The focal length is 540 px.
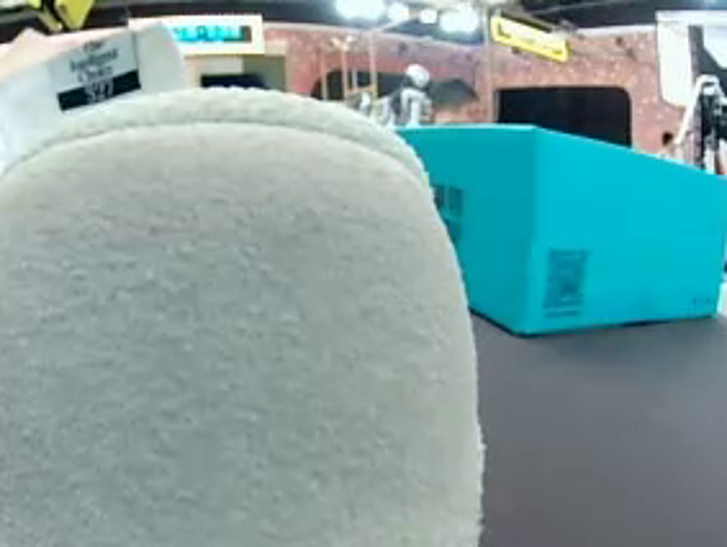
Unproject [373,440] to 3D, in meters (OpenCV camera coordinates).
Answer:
(0.001, 0.016, 0.052)

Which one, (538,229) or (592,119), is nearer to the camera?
(538,229)

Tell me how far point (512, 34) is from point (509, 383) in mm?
6421

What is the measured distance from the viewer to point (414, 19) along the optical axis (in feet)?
20.004

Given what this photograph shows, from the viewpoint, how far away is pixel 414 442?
54 millimetres

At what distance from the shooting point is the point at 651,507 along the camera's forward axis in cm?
18.5

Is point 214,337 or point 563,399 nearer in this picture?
point 214,337

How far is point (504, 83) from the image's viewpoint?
6.028m

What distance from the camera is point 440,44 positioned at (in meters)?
6.082

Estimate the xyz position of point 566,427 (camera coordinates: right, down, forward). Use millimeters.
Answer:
(102, 68, 246)

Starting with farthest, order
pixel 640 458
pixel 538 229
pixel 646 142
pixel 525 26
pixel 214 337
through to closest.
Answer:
pixel 525 26 → pixel 646 142 → pixel 538 229 → pixel 640 458 → pixel 214 337

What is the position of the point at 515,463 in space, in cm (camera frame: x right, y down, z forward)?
(6.6, 7.4, 21.2)

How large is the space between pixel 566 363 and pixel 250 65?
21.335 feet

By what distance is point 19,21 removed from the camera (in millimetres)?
5272

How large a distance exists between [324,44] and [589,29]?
3.160m

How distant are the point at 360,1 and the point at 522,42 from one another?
75.39 inches

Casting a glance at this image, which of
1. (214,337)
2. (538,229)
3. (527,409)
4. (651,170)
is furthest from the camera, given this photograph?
(651,170)

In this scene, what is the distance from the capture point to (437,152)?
442 millimetres

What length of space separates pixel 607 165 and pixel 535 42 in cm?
633.7

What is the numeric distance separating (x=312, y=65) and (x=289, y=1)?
92.0 cm

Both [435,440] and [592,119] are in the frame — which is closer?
[435,440]

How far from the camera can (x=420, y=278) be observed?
0.059m

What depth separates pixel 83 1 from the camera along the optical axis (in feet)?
0.437
